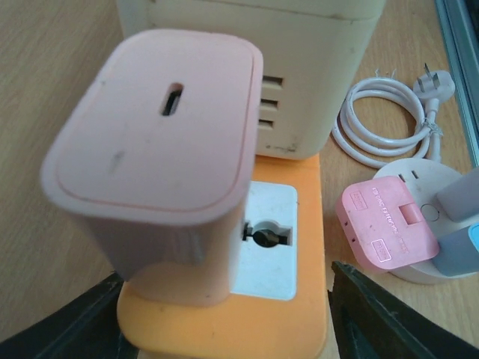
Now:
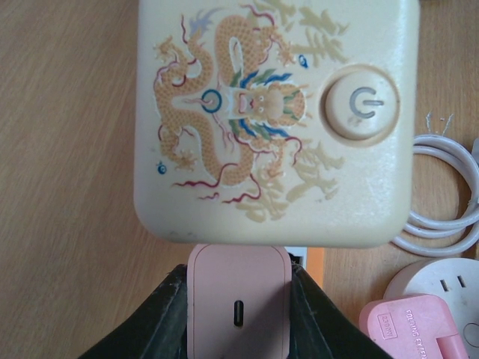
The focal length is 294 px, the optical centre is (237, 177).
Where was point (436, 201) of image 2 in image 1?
[390, 130]
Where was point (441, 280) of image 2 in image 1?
[399, 175]
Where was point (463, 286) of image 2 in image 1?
[417, 178]
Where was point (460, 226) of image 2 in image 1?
[410, 142]
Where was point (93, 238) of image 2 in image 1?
hidden
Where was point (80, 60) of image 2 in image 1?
[73, 35]
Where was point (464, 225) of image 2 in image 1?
[414, 142]
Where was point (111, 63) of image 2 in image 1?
[102, 36]
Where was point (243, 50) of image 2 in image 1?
out of view
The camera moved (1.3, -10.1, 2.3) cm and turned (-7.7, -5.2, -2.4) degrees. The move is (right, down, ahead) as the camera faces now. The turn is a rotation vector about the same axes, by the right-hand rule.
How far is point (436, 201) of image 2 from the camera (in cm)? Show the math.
Same point in image 1: (390, 130)
Lens distortion: small
With the camera's turn undone = (390, 130) rotated by (7.7, 5.2, 2.4) degrees = (434, 92)
Parallax in y = 92 - 201 = -109 px
Pixels from centre = 92 - 177 = -85 px
Depth = (focal length × move down - pixels from centre × move ahead) / parallax = (294 × (-10.1) - (-85) × 2.3) / (-109) = (-2969.4 - (-195.5)) / (-109) = -2773.9 / (-109) = 25.4 cm
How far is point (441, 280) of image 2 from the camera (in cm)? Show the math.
Same point in image 1: (399, 175)
Lens distortion: small
With the camera's turn undone = (399, 175) rotated by (7.7, 5.2, 2.4) degrees = (438, 142)
Parallax in y = 142 - 280 = -138 px
Pixels from centre = 142 - 177 = -35 px
Depth = (focal length × move down - pixels from centre × move ahead) / parallax = (294 × (-10.1) - (-35) × 2.3) / (-138) = (-2969.4 - (-80.5)) / (-138) = -2888.9 / (-138) = 20.9 cm
